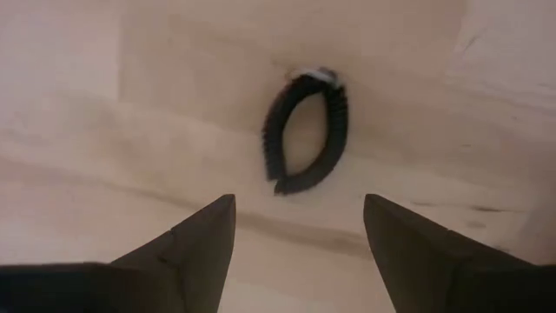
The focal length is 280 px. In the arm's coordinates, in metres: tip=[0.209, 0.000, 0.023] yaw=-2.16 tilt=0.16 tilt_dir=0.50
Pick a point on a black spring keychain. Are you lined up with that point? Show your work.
Black spring keychain: at (305, 133)
Where the gripper would land: (307, 165)
Offset right in the picture: about -0.002 m
Offset up in the picture: about 0.018 m
Picture right, in the arm's axes = (cos(yaw), sin(yaw)) = (cos(-2.16), sin(-2.16)) = (-0.556, -0.831)
Picture up, in the arm's axes = (-sin(yaw), cos(yaw)) = (0.831, -0.556)
Move = offset right * picture right + offset up * picture up = -0.002 * (-0.556, -0.831) + 0.018 * (0.831, -0.556) = (0.016, -0.008) m
New position = tip + move = (0.209, 0.000) + (0.016, -0.008) = (0.225, -0.008) m
Length of the move = sqrt(0.016^2 + (-0.008)^2) = 0.018 m
Lined up (within 0.02 m)? 0.018 < 0.02, so yes
